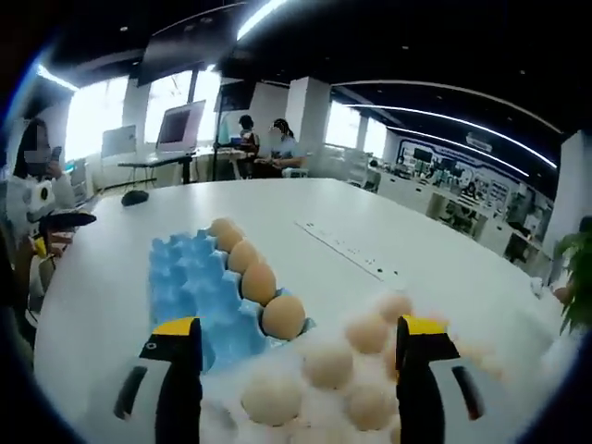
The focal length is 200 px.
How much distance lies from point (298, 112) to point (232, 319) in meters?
4.547

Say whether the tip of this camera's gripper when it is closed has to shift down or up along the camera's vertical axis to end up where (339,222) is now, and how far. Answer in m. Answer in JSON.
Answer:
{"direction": "up", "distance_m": 0.072}

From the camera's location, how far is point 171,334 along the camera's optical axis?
3.17 inches

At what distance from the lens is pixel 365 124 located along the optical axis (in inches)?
212.97

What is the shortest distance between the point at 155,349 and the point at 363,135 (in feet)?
21.770

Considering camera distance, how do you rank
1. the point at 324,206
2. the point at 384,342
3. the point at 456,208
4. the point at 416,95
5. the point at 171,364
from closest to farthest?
the point at 171,364 < the point at 384,342 < the point at 324,206 < the point at 456,208 < the point at 416,95

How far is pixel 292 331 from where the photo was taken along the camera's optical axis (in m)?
0.157

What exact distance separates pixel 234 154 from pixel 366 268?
2164 mm

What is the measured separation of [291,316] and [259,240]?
22.3 centimetres

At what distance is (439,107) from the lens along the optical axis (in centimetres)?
295.6

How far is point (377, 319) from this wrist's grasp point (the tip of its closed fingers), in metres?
0.076

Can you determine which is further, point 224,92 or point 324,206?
point 224,92

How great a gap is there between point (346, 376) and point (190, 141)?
915 millimetres

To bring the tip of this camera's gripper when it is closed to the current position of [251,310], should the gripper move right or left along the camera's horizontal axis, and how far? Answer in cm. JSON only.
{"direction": "left", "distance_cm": 5.6}

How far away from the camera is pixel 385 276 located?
1.016ft

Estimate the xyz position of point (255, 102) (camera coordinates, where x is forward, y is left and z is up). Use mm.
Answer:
(4049, 1072, 3167)

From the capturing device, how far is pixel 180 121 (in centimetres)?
69.3

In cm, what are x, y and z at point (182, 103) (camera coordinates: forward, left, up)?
(309.2, 257.6, 279.7)

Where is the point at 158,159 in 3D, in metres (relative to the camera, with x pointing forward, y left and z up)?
(0.571, 0.535, 0.266)

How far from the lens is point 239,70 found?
3.182 metres

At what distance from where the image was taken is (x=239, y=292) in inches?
7.69

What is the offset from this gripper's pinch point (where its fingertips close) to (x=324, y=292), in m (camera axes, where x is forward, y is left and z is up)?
(0.132, -0.024, -0.033)

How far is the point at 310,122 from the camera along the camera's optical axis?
13.022 feet

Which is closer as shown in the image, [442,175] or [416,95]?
[416,95]

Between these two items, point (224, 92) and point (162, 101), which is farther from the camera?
point (162, 101)

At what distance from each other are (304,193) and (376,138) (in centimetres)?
628.5

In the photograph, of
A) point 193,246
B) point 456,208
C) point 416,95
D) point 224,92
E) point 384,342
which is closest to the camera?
point 384,342
